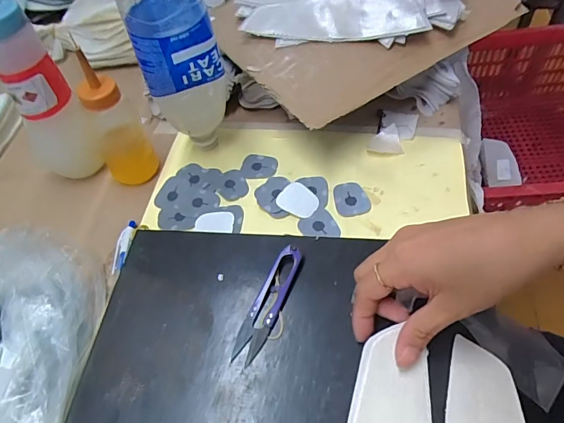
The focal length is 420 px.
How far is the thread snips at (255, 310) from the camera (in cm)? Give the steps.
Opposite edges: (292, 245), (230, 363)
Real size ≈ 10.5 cm
Apparent size = √((292 − 230)² + (363 − 245)²) = 133 px
Depth = focal length × real size ÷ apparent size = 420 × 10.5 ÷ 133 = 33.2 cm
